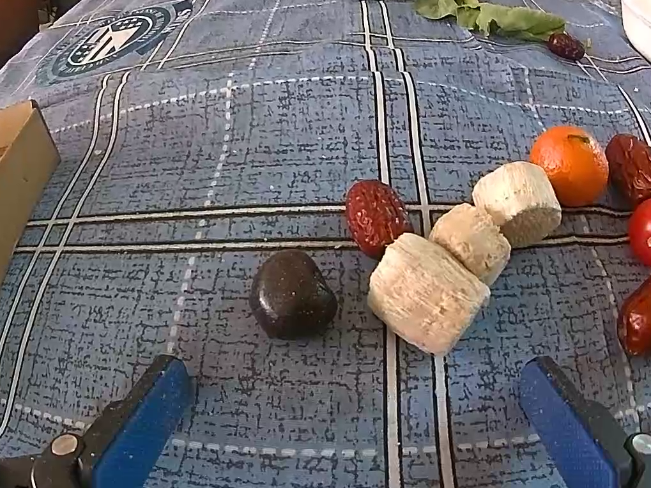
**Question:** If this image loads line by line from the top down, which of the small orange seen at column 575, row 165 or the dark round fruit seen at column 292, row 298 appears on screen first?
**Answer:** The small orange

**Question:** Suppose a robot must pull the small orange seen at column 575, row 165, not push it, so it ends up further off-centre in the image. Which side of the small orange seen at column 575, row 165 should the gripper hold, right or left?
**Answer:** Right

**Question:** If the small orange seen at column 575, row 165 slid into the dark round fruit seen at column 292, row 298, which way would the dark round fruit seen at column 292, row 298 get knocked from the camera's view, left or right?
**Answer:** Left

